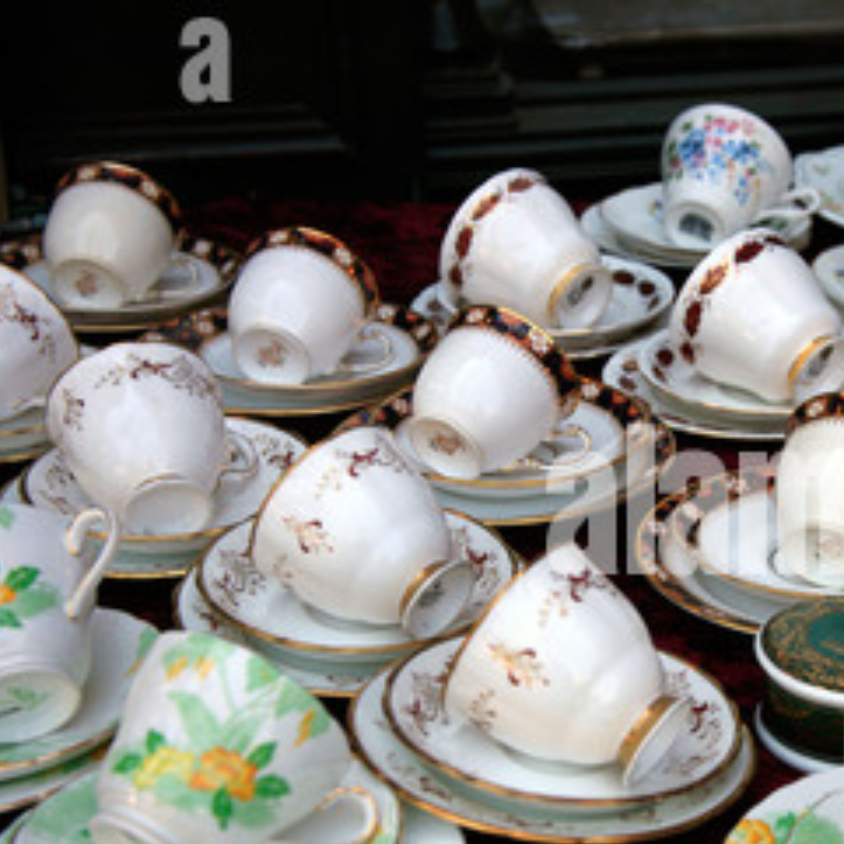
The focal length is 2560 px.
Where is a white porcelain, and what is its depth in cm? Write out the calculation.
Pixel: (218, 768)
Endpoints: (96, 782), (348, 754)
Size in pixels = sqrt((348 - 96)**2 + (782 - 754)**2) = 254 px
Actual size ~ 9.0 cm
Distance = focal length * actual size / size in pixels = 2560 * 9.0 / 254 = 90.7 cm
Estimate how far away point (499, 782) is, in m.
0.974
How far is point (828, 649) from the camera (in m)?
1.035
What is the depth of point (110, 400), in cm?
115.3
